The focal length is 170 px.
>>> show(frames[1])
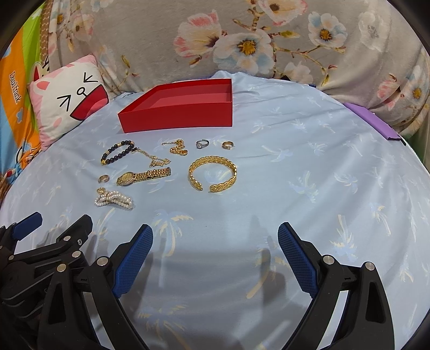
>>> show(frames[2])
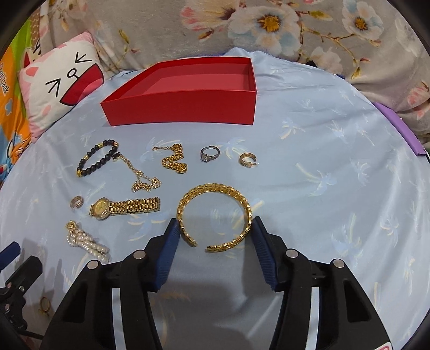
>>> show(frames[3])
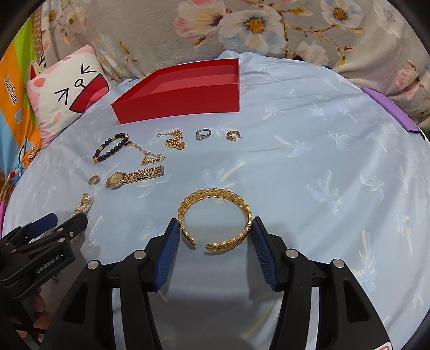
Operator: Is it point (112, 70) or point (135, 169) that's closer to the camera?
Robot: point (135, 169)
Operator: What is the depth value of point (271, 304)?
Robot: approx. 3.4 inches
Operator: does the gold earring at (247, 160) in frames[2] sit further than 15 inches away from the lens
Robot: no
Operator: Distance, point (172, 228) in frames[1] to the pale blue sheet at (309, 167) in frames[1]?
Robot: approx. 7.6 inches
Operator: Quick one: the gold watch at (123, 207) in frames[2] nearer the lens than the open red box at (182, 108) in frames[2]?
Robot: yes
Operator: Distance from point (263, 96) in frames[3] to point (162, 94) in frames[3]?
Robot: approx. 7.3 inches
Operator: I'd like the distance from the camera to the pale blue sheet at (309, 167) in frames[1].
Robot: approx. 8.2 inches
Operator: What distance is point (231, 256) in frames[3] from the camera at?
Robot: approx. 4.5 inches
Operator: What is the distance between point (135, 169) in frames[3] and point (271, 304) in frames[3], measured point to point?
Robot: approx. 7.8 inches
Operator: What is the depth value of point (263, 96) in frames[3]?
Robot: approx. 11.1 inches
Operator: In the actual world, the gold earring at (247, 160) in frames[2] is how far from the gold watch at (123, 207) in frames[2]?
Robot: approx. 5.2 inches
